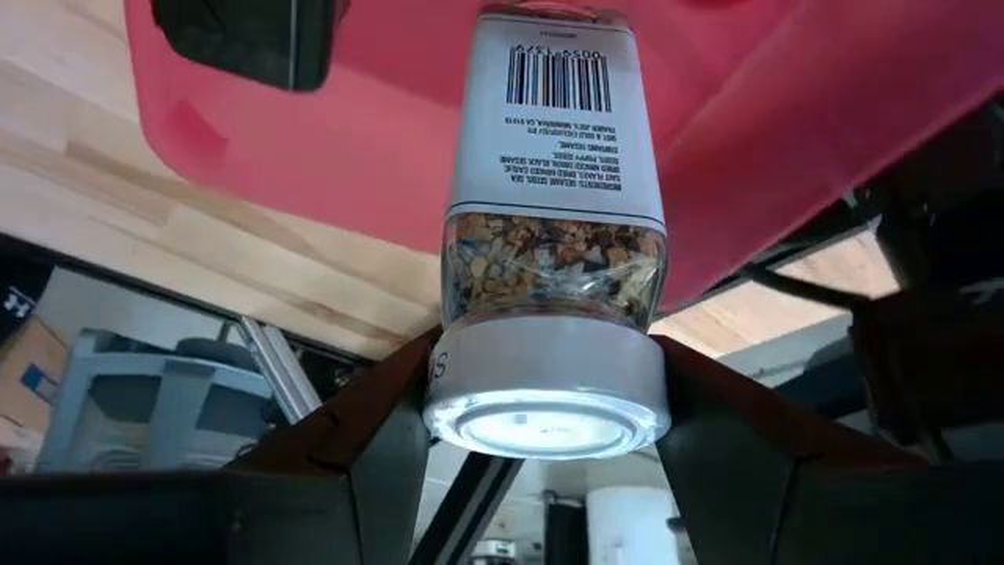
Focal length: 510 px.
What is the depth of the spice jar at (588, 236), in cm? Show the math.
True span ≈ 4.2 cm
Opposite edges: (446, 222), (666, 244)
Span in pixels = √((666 - 446)² + (244 - 222)²) = 221 px
Depth = focal length · true span / span in pixels = 510 · 4.2 / 221 = 9.7 cm
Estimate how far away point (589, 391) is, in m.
0.080
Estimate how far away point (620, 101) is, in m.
0.113
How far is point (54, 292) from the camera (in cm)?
33.7
